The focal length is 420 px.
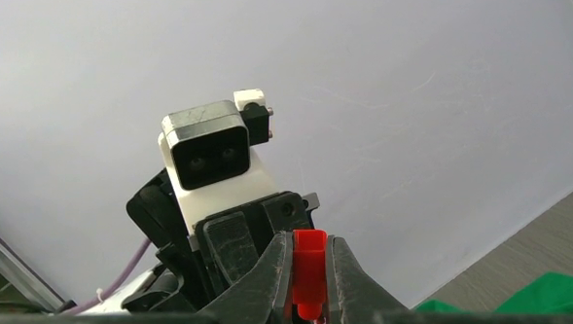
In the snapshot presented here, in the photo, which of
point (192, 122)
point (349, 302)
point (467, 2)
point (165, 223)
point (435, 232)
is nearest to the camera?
point (349, 302)

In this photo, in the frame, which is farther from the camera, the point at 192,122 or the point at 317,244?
the point at 192,122

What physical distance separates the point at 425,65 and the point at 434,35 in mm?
50

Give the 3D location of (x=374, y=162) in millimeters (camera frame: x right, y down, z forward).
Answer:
(152, 1, 718)

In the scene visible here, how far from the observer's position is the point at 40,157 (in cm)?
67.6

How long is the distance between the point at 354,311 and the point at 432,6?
706 mm

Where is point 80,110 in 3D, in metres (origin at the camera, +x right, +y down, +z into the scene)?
(-0.312, -0.077, 0.670)

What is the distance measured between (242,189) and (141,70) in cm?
48.7

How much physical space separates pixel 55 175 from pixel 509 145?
765mm

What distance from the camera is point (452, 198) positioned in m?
0.740

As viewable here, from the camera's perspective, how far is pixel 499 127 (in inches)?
28.60

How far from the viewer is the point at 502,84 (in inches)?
28.11

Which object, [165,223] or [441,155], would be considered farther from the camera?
[441,155]

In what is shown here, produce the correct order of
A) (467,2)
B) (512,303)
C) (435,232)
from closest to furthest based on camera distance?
(512,303), (467,2), (435,232)

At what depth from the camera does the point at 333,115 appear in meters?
0.701

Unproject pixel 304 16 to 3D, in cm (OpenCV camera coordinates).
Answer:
(3.1, -22.6, 67.3)

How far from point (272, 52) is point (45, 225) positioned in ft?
1.498

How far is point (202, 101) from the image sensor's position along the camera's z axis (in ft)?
2.238

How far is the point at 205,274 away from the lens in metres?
0.241

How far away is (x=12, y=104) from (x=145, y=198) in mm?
478

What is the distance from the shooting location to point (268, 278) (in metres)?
0.099

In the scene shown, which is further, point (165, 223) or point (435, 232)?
point (435, 232)

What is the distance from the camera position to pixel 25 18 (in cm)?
64.6
